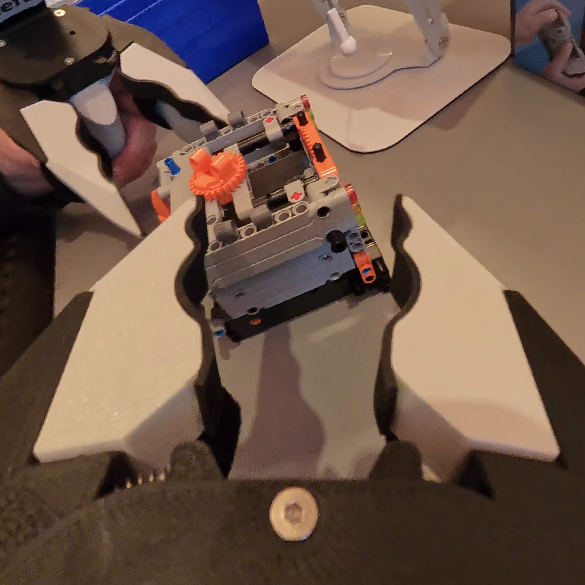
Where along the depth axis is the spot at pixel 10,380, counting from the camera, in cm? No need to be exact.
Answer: About 7 centimeters from the camera.
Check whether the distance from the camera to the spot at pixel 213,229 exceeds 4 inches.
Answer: Yes.
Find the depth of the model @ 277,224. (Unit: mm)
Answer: The model @ 277,224 sits about 163 millimeters away.
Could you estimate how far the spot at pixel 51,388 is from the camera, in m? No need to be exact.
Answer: It's about 0.07 meters away.
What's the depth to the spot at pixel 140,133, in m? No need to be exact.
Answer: About 0.28 meters.
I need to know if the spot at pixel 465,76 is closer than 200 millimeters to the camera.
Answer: No.
